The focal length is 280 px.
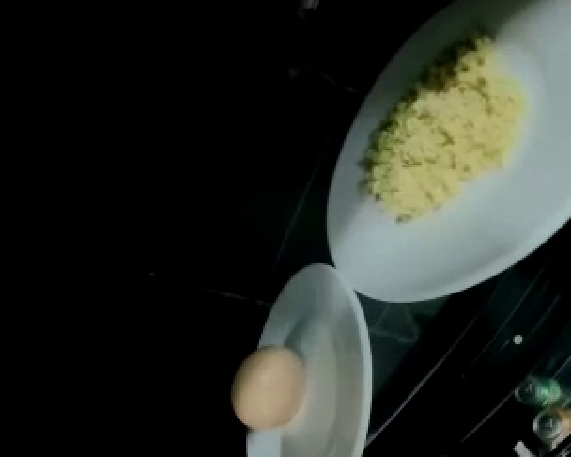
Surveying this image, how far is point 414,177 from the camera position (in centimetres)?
11.8

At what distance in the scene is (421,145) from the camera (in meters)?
0.117

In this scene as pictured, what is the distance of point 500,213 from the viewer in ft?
0.258

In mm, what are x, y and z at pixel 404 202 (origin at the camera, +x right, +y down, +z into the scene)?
(51, -13, 122)

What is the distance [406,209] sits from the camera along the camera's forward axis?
12.2cm

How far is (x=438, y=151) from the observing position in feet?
0.355

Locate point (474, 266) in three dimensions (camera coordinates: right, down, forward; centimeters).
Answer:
(5.8, 0.8, 7.9)

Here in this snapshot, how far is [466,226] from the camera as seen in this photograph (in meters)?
0.090

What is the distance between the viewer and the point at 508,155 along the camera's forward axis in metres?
0.084

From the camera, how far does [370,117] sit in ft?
0.580

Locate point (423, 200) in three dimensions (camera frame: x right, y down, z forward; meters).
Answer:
(0.056, -0.014, 0.114)

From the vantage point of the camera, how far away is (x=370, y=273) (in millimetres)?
127
